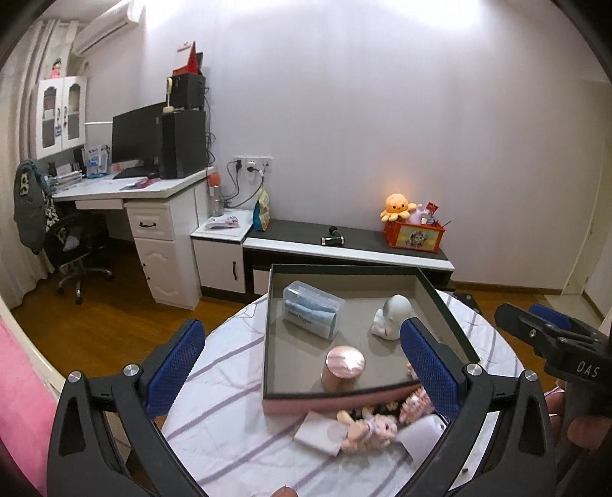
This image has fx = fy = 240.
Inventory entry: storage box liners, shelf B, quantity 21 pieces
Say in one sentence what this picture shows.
A gripper with blue pads reaches toward an open box of small items on a cloth-covered table, with a desk and computer monitor in the room behind.
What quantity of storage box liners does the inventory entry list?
21 pieces
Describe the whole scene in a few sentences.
In the foreground, a black gripper with blue pads is over a table with a striped white cover, where an open box holds a clear plastic container, a white figurine and a pinkish cylindrical item. Small dolls and other objects lie beside the box. Behind the table are a white desk with a monitor and black speakers, an office chair, and a low cabinet with an orange plush toy on it.
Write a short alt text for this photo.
Black gripper above a table with an open box of small objects in a home room.
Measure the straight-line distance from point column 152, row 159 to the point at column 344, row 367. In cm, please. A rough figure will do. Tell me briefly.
About 159 centimetres apart.
